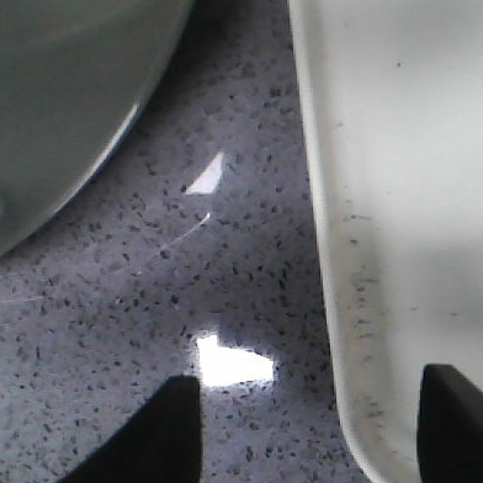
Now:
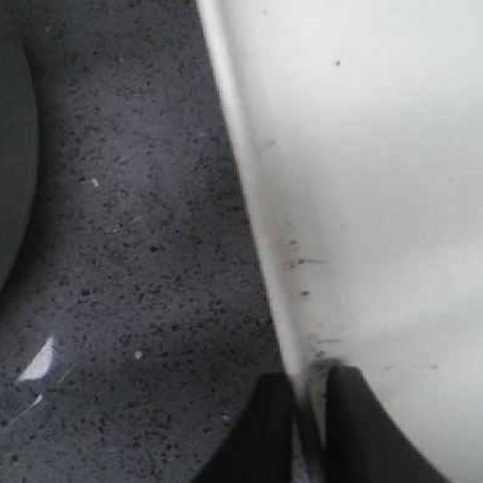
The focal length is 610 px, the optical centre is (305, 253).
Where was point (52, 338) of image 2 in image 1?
[227, 151]
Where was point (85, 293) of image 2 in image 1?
[275, 94]
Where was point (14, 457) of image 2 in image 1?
[174, 297]
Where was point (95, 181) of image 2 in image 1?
out of view
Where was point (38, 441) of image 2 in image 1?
[204, 283]
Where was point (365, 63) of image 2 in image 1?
out of view
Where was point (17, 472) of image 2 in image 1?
[177, 316]
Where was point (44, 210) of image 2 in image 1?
out of view
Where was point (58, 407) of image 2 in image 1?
[230, 245]
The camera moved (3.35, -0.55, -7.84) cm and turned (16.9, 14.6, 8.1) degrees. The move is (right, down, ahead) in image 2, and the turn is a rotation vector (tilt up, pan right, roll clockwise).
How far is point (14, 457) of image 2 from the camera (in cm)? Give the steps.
In image 1: (174, 297)
Lens distortion: small
Without the rotation = (174, 297) rotated by (-16.9, -14.6, -8.1) degrees = (3, 537)
Parallax in y = 537 - 457 = 80 px
Pixels from centre = 537 - 253 = 284 px
Depth = (focal length * move down - pixels from centre * move ahead) / parallax = (610 * (-0.55) - 284 * (-7.84)) / 80 = (-335.5 - (-2226.56)) / 80 = 1891.06 / 80 = 23.6 cm
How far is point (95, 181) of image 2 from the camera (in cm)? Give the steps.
In image 1: out of view, so can't triangulate
Estimated depth ≈ 25.4 cm
